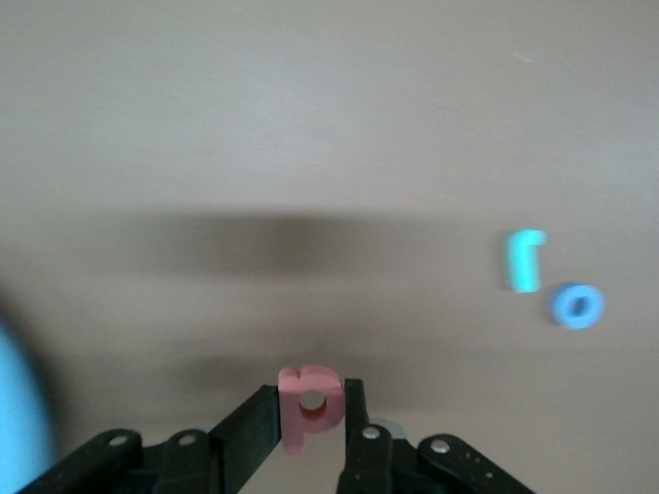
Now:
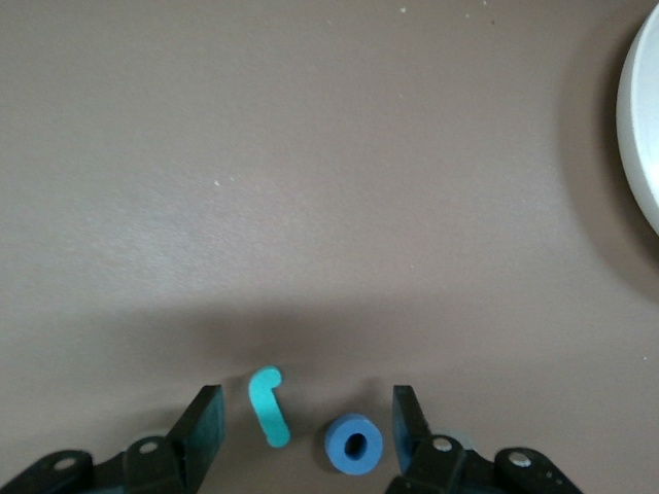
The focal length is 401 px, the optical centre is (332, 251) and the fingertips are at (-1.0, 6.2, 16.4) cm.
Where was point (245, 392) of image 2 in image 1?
[503, 245]
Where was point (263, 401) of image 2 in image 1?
[518, 254]
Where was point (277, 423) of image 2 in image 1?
[530, 274]
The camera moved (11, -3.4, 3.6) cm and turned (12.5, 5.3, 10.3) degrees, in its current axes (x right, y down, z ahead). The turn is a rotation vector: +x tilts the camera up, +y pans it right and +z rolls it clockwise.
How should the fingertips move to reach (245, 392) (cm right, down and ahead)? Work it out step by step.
Same point in image 1: (503, 245)
Lens distortion: small
Corrected for the turn = (503, 245) rotated by (-12.5, -5.3, -10.3) degrees = (467, 305)
Parallax in x = 467 − 245 = 222 px
Pixels from centre = 467 − 332 = 135 px
Depth = (focal length × move right − pixels from centre × move ahead) ÷ parallax = (401 × 11 − 135 × 3.6) ÷ 222 = (4411 − 486) ÷ 222 = 3925 ÷ 222 = 17.7 cm
Right of the camera = (x − centre x) × depth ÷ focal length = (245 − 332) × 17.7 ÷ 401 = -3.8 cm
Down from the camera = (y − centre y) × depth ÷ focal length = (392 − 251) × 17.7 ÷ 401 = 6.2 cm
From the fingertips = (right, down, depth) − fingertips = (-3.8, 6.2, 17.7) − (-1.0, 6.2, 16.4) = (-2.8, 0.0, 1.3) cm
Between the fingers? maybe
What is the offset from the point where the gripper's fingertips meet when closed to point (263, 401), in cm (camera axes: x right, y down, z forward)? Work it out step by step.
Same point in image 1: (518, 254)
Lens distortion: small
Corrected for the turn = (518, 254) rotated by (-12.5, -5.3, -10.3) degrees = (483, 311)
Parallax in x = 483 − 263 = 220 px
Pixels from centre = 483 − 332 = 151 px
Depth = (focal length × move right − pixels from centre × move ahead) ÷ parallax = (401 × 11 − 151 × 3.6) ÷ 220 = (4411 − 543.6) ÷ 220 = 3867.4 ÷ 220 = 17.6 cm
Right of the camera = (x − centre x) × depth ÷ focal length = (263 − 332) × 17.6 ÷ 401 = -3.0 cm
Down from the camera = (y − centre y) × depth ÷ focal length = (401 − 251) × 17.6 ÷ 401 = 6.6 cm
From the fingertips = (right, down, depth) − fingertips = (-3.0, 6.6, 17.6) − (-1.0, 6.2, 16.4) = (-2.0, 0.4, 1.2) cm
Between the fingers? maybe
